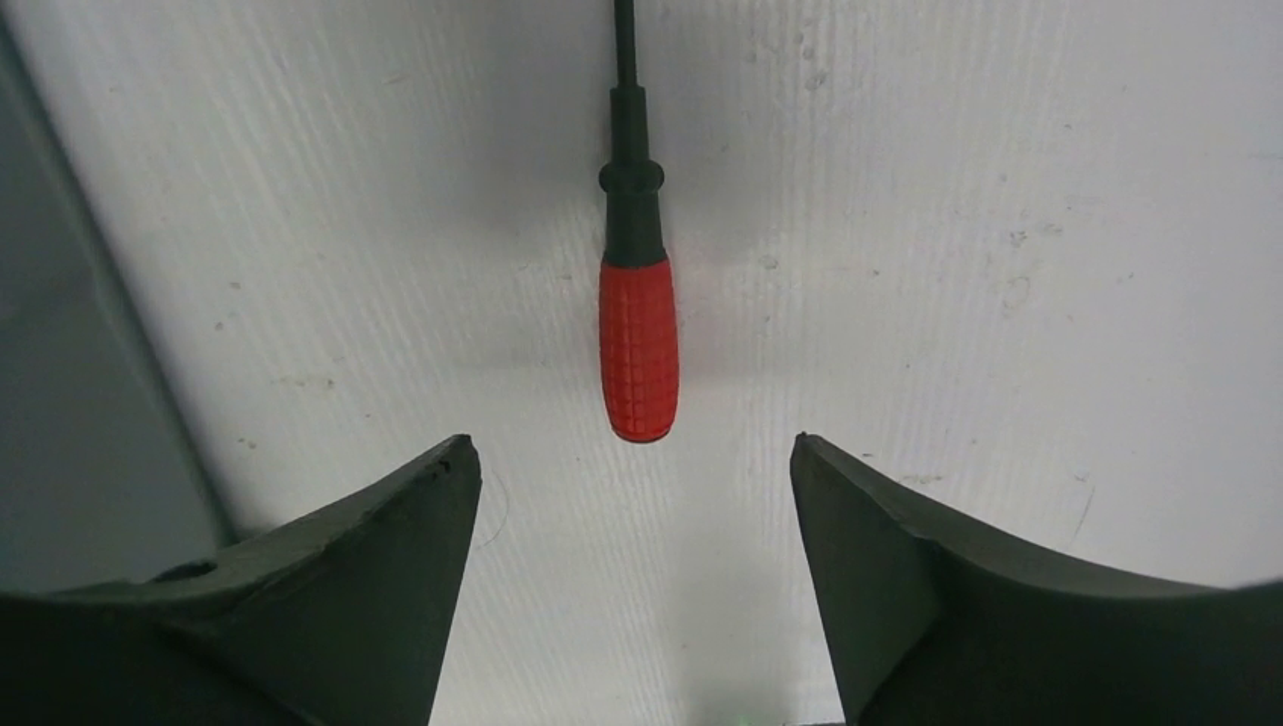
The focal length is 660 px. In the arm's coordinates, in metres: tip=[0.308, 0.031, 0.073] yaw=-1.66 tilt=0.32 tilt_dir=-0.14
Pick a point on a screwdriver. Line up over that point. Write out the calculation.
Screwdriver: pixel (639, 309)
Spot straight below the gripper: (636, 362)
Gap right in the picture ≈ 0.001 m
Gap up in the picture ≈ 0.015 m
Picture right, in the arm's axes = (cos(yaw), sin(yaw)) = (cos(-1.66), sin(-1.66)) = (-0.089, -0.996)
Picture up, in the arm's axes = (-sin(yaw), cos(yaw)) = (0.996, -0.089)
Move = gap right × picture right + gap up × picture up = 0.001 × (-0.089, -0.996) + 0.015 × (0.996, -0.089) = (0.015, -0.002) m
Target = tip + move = (0.308, 0.031) + (0.015, -0.002) = (0.323, 0.029) m
Length of the move = √(0.015² + (-0.002)²) = 0.015 m
Lined up to begin with (within 0.02 m)? 0.015 < 0.02, so yes
